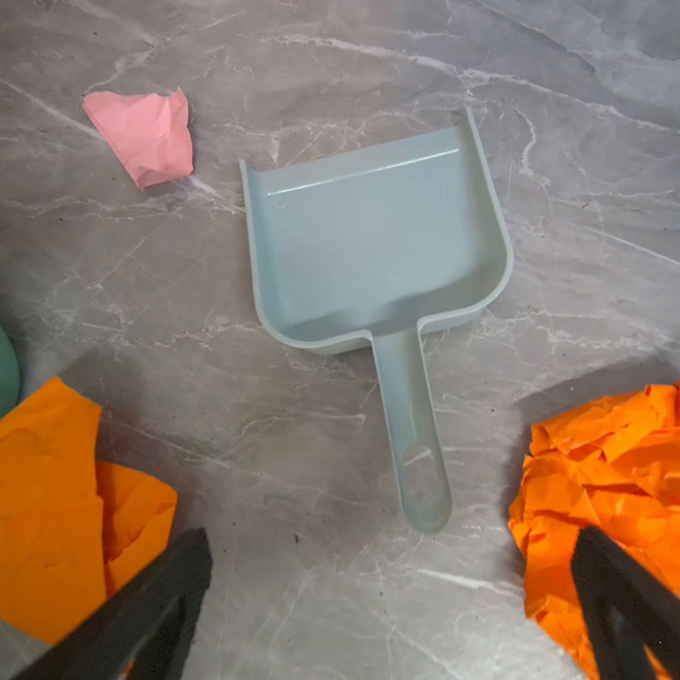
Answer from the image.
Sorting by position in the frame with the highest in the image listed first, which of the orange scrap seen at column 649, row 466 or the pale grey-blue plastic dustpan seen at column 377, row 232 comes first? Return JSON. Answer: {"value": "the pale grey-blue plastic dustpan"}
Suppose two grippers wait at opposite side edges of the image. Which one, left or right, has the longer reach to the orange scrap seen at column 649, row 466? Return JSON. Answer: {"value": "left"}
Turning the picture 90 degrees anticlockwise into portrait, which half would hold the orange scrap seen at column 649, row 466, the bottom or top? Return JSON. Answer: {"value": "top"}
